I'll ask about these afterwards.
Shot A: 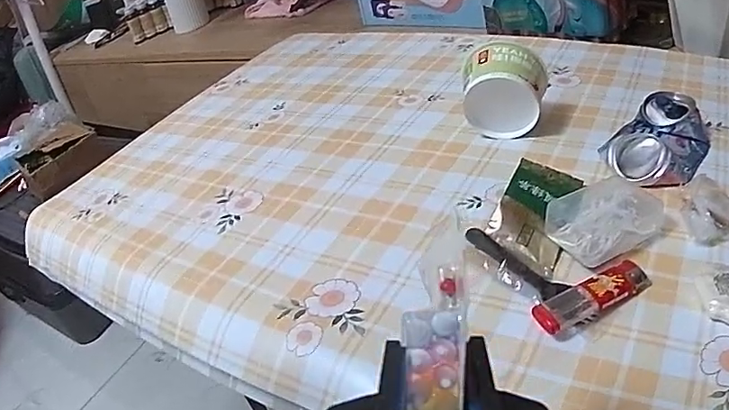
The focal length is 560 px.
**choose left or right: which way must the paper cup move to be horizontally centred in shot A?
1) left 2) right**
1

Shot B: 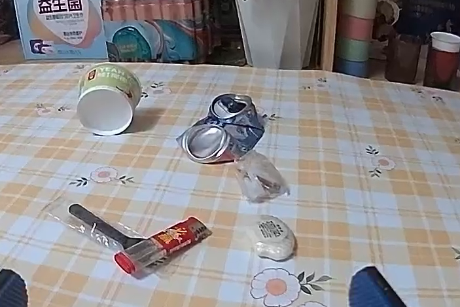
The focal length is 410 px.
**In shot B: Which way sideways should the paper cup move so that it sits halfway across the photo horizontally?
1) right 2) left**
1

